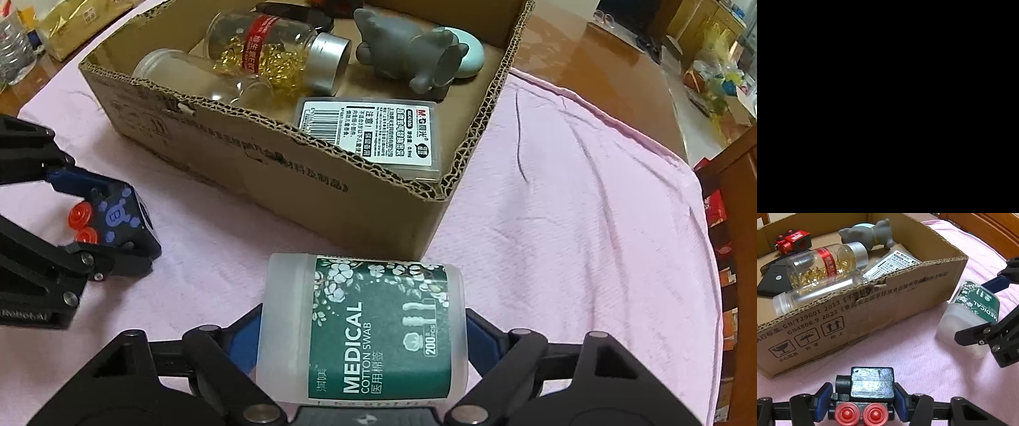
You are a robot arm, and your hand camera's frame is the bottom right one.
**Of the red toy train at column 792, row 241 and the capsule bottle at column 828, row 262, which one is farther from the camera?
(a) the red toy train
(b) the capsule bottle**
(a) the red toy train

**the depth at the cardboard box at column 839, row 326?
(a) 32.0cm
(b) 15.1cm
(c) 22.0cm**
(b) 15.1cm

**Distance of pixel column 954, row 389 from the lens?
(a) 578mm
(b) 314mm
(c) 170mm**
(c) 170mm

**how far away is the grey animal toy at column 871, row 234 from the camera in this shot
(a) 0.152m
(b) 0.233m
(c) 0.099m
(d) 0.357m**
(b) 0.233m

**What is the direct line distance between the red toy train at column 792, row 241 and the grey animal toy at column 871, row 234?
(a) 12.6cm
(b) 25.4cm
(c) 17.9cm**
(a) 12.6cm

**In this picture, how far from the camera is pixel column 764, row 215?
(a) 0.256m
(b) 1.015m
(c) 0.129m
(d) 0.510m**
(d) 0.510m

